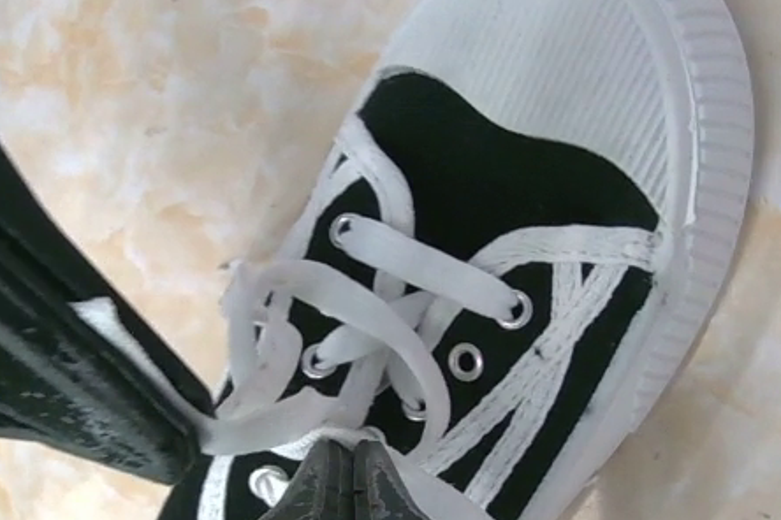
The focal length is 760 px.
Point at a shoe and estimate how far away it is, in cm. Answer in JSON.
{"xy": [467, 317], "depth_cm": 16.7}
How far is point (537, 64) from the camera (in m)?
0.160
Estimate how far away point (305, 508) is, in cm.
10.5
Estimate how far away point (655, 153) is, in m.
0.151
